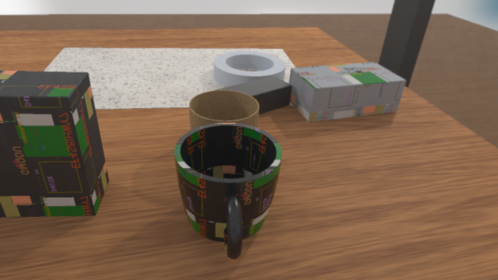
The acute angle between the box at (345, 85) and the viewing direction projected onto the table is 70 deg.
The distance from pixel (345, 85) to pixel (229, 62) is 8.3 inches.
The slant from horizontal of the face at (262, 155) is 86 deg.
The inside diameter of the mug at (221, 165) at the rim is 2.9 inches.
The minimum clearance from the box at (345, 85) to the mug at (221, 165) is 6.0 inches.
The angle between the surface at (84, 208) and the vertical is 0 deg.
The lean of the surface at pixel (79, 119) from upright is 0 deg.
